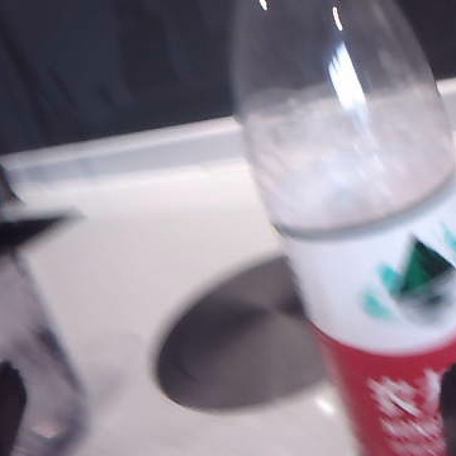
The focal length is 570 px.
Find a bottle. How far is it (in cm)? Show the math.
Position in the image: (341, 112)
Endpoints: (257, 183), (449, 127)
Size in pixels = sqrt((449 - 257)^2 + (183 - 127)^2) = 200 px
Actual size ≈ 6.0 cm
Depth = focal length * actual size / size in pixels = 570 * 6.0 / 200 = 17.1 cm
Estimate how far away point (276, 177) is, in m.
0.16
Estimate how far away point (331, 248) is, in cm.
16.5
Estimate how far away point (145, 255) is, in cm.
55.0
